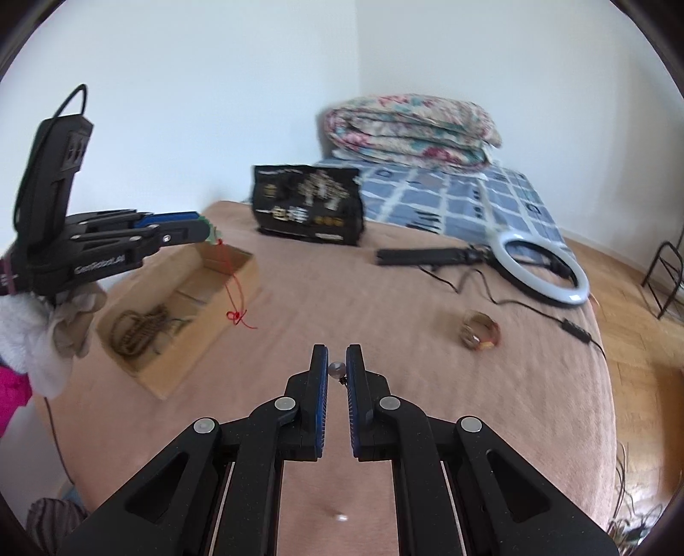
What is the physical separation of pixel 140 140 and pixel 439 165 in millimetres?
1038

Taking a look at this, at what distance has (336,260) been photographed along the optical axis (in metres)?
0.474

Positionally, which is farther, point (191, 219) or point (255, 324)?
point (255, 324)

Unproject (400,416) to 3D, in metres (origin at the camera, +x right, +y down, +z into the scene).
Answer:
(0.018, 0.037, 0.067)

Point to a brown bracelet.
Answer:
(480, 332)

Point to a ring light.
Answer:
(539, 265)

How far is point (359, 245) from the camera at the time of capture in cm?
51.0

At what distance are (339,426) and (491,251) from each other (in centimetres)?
41.8

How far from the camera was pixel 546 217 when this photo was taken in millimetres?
668

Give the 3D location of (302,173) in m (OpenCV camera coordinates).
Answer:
(-0.065, -0.211, 0.463)

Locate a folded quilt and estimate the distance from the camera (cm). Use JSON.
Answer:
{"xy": [411, 128], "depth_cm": 90.3}

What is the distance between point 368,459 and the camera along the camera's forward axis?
0.207 ft

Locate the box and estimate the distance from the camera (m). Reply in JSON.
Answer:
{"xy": [180, 300], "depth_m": 0.398}

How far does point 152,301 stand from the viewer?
0.377 metres

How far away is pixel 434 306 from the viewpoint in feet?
1.235

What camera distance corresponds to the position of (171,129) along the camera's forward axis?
0.475 metres

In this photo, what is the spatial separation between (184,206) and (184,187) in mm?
52

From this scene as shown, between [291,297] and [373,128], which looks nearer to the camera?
[291,297]

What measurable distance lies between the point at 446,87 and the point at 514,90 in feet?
1.278

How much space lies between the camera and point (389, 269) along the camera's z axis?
17.74 inches

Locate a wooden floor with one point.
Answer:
(641, 385)

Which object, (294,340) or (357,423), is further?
(294,340)

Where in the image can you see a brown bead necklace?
(137, 329)
